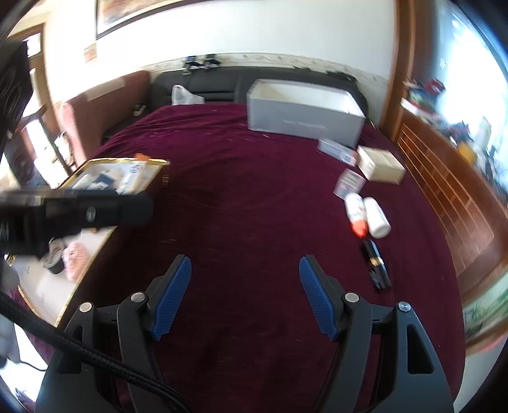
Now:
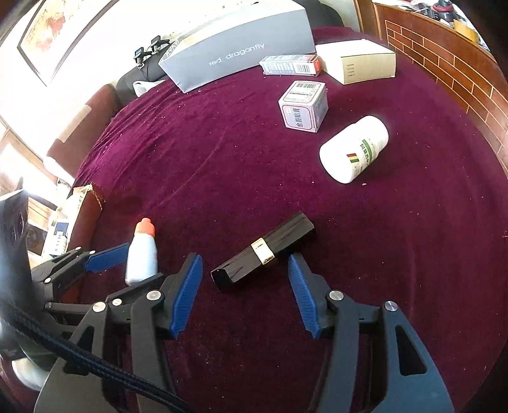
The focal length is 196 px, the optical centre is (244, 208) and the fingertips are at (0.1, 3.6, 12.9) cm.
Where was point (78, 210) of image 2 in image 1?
[149, 178]
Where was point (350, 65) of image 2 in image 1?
[376, 171]
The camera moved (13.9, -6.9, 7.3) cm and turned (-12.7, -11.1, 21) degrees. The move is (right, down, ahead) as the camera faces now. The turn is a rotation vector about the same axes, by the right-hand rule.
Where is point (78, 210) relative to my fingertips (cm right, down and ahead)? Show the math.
Same point in image 1: (149, 178)
Lens distortion: too large to triangulate
Depth by eye ≈ 21.8 cm
Right of the camera ≈ -25.2 cm
Down from the camera ≈ 0.2 cm
From the fingertips = (right, down, depth) - fingertips = (-25.2, 0.2, 21.8) - (0.1, 3.6, 12.9) = (-25.3, -3.4, 8.9) cm
Between the fingers? no
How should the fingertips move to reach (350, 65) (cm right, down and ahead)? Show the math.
Same point in image 1: (376, 171)
Lens distortion: too large to triangulate
Depth by eye ≈ 17.0 cm
Right of the camera ≈ 13.3 cm
Down from the camera ≈ -18.0 cm
From the fingertips = (right, down, depth) - fingertips = (13.3, -18.0, 17.0) - (0.1, 3.6, 12.9) = (13.2, -21.6, 4.1) cm
Between the fingers? no
